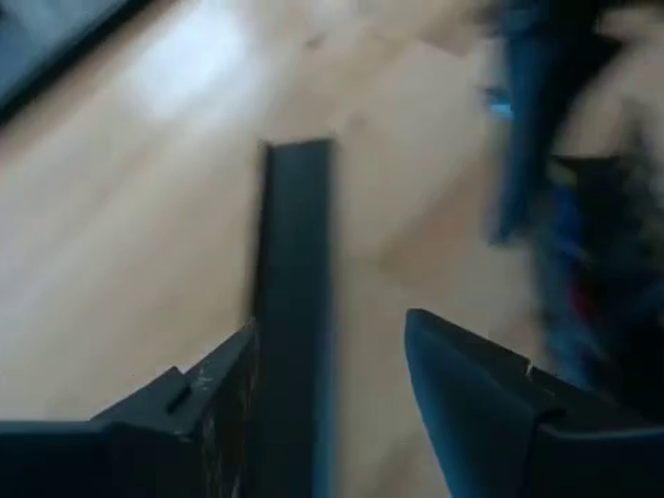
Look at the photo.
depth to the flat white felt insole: flat white felt insole not visible
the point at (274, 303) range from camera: 27 cm
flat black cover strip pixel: (292, 277)
